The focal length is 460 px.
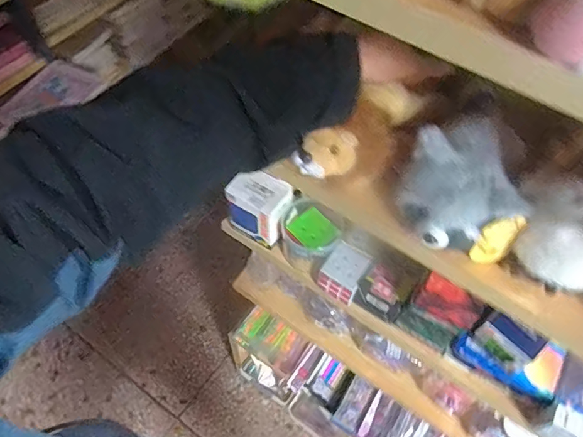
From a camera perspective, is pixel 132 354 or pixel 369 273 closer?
pixel 369 273

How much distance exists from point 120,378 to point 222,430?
1.163ft

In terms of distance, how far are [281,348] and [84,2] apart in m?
1.102

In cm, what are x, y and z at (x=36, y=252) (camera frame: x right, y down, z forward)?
(-13.0, 1.8, 23.4)

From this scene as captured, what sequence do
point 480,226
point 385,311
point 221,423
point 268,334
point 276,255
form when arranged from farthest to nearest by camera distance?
point 221,423, point 268,334, point 276,255, point 385,311, point 480,226

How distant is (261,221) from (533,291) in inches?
13.60

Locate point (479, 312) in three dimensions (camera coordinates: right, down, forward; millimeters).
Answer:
(212, 106, 518)

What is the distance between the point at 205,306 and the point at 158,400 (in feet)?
1.051

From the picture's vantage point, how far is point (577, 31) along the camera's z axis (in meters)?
0.221

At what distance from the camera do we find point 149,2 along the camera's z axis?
4.919 feet

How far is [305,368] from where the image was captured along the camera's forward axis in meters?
1.006

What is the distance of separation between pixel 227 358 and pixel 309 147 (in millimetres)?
1176

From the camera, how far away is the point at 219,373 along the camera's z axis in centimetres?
144.0

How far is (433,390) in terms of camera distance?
758 mm

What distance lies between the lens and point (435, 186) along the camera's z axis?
395mm

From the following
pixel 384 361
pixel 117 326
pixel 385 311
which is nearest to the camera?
pixel 385 311

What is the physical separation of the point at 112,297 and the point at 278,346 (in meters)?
0.790

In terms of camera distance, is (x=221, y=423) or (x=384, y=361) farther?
(x=221, y=423)

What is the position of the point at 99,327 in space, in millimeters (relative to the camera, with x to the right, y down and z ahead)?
(-632, 359, 1506)

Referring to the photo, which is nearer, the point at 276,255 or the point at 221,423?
the point at 276,255

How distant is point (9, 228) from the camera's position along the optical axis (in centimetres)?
22.3

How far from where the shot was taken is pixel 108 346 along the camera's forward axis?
1.473 metres

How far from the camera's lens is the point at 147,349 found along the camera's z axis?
1472 millimetres
